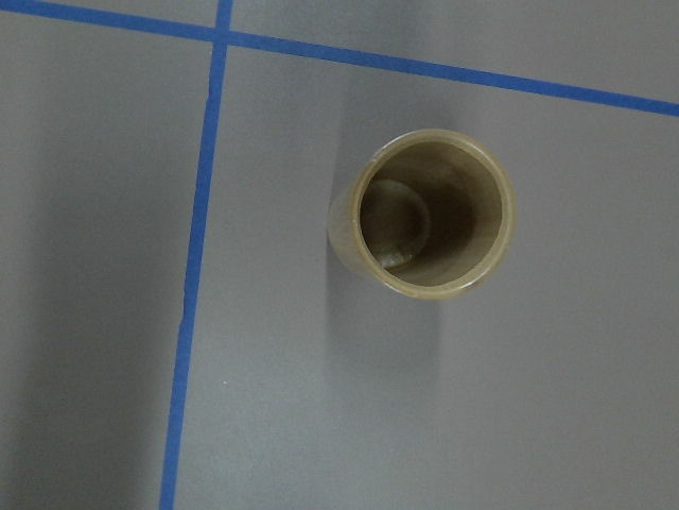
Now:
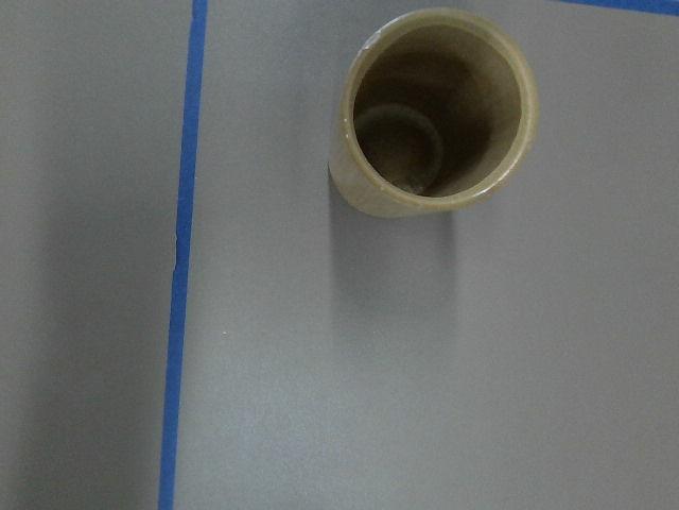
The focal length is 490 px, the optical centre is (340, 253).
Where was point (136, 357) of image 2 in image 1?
[140, 404]
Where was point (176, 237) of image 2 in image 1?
[184, 293]
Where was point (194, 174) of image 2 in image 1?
[204, 236]
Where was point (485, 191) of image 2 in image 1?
[470, 284]
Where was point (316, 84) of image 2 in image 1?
[319, 158]
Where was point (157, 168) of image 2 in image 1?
[169, 229]
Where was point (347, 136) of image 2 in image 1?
[355, 234]
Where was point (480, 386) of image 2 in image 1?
[458, 435]
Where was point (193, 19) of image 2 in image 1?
[209, 96]
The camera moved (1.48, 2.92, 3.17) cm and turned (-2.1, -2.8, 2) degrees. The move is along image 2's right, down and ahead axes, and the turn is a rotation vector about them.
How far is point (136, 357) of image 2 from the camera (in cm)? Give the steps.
Same point in image 1: (140, 404)
Lens distortion: small
Corrected for the turn = (140, 404) rotated by (2.1, 2.8, -2) degrees = (174, 388)
Disparity in x = 174 - 136 = 38 px
Pixels from centre = 174 - 340 = -166 px
Depth = (focal length * move right - pixels from centre * move ahead) / disparity = (490 * 1.48 - (-166) * 3.17) / 38 = (725.2 - (-526.22)) / 38 = 1251.42 / 38 = 32.9 cm
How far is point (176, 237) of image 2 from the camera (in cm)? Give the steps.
Same point in image 1: (184, 293)
Lens distortion: small
Corrected for the turn = (184, 293) rotated by (2.1, 2.8, -2) degrees = (211, 279)
Disparity in y = 279 - 237 = 42 px
Pixels from centre = 279 - 253 = 26 px
Depth = (focal length * move down - pixels from centre * move ahead) / disparity = (490 * 2.92 - 26 * 3.17) / 42 = (1430.8 - 82.42) / 42 = 1348.38 / 42 = 32.1 cm
